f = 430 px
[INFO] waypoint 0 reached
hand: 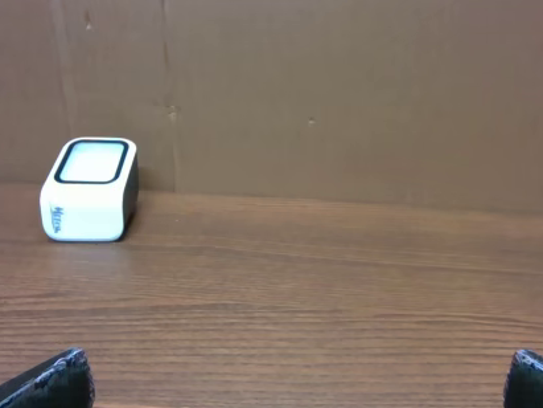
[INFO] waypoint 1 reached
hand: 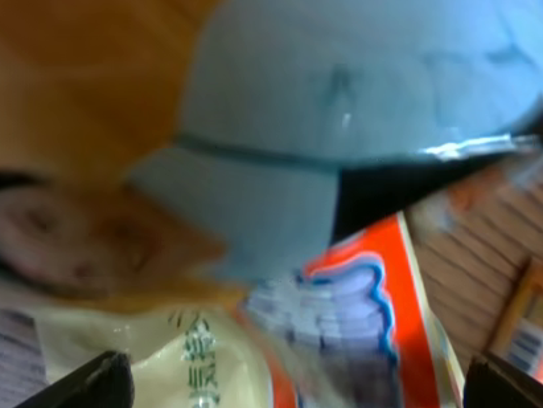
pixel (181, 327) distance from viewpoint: 11.7 centimeters
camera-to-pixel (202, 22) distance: 10.5 centimeters
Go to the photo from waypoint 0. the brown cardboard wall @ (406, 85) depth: 57.8 centimeters
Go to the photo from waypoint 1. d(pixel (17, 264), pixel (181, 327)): 4.2 centimeters
